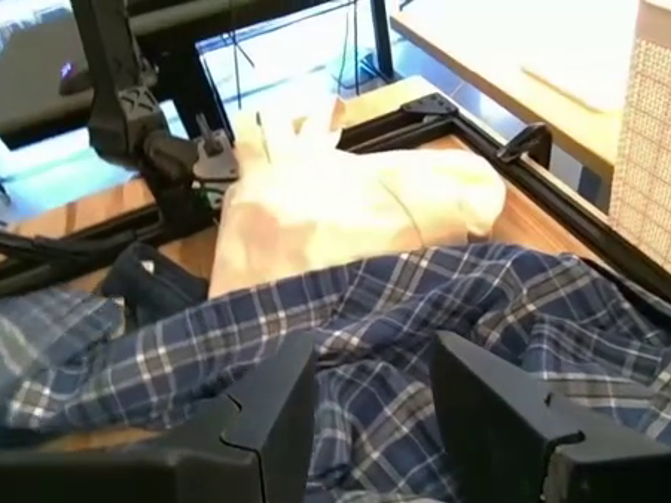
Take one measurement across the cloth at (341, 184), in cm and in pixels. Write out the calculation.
Actual size ≈ 28.7 cm
Endpoints: (224, 209), (477, 156)
Size in the image = √((477 - 224)² + (209 - 156)²) = 258 px
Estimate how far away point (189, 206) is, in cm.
58.4
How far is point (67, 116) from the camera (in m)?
0.856
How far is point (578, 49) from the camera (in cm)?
76.0
